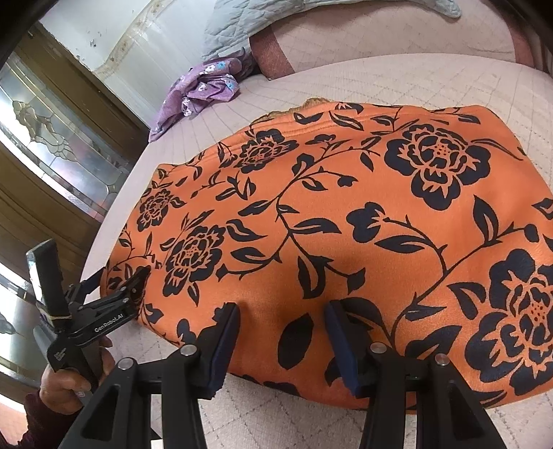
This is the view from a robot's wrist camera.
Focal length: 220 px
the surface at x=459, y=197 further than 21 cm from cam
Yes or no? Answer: no
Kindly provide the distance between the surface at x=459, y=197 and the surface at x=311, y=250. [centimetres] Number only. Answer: 10
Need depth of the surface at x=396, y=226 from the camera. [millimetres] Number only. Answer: 117
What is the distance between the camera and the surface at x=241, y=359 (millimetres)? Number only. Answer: 110
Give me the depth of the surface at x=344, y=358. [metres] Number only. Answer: 0.07
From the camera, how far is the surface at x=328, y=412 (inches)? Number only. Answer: 4
